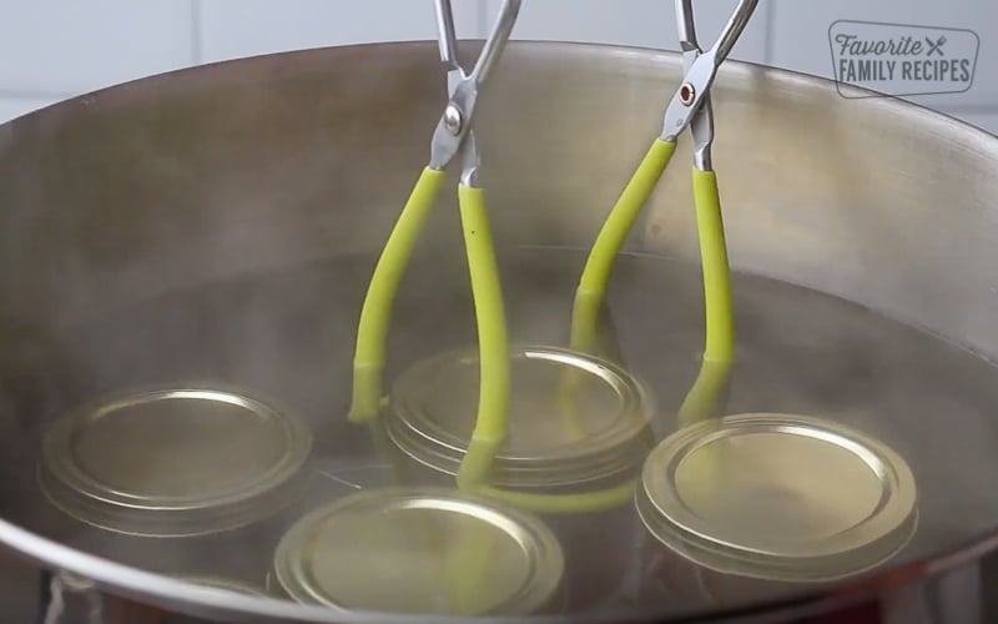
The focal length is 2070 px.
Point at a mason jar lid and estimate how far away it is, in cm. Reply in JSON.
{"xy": [419, 555], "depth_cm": 52.5}
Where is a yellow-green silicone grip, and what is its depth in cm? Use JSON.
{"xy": [485, 335], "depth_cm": 56.5}
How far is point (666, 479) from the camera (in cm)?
55.5
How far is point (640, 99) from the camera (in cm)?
65.5
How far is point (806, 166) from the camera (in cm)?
64.7
